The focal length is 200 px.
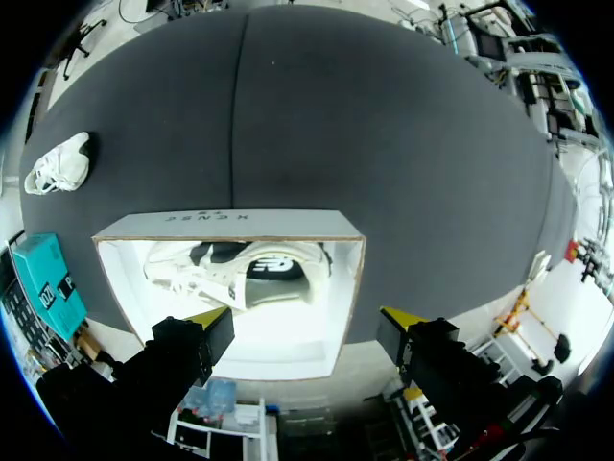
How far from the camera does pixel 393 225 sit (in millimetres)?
321

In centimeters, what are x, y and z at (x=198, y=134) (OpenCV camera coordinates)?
(-15.6, -14.3, 23.2)

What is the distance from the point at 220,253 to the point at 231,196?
8.9cm

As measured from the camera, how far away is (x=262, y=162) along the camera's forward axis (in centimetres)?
26.1

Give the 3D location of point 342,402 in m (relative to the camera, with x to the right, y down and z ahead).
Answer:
(0.529, 2.503, 2.244)

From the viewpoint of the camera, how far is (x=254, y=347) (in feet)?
1.24

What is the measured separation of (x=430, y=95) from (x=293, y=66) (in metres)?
0.23

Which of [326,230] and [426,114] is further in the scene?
[426,114]

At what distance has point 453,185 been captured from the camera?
1.009 feet

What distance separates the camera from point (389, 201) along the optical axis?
0.999ft

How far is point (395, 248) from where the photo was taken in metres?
0.34

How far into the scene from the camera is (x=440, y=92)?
0.777 feet

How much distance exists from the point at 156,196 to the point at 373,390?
3206 millimetres

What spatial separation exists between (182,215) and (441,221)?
451mm

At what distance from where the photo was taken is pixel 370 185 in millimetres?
291

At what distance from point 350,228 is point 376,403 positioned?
11.960 ft

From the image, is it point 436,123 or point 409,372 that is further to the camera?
point 436,123

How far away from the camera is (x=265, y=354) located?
365 millimetres

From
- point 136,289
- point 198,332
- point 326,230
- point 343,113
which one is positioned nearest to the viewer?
point 198,332

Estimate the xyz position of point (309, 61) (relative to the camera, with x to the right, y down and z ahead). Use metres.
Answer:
(0.002, -0.247, 0.210)

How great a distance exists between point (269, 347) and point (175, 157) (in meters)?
0.40

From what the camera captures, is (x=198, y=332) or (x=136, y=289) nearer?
(x=198, y=332)

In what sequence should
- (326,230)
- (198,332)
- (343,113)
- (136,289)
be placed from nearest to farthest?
(198,332)
(326,230)
(343,113)
(136,289)
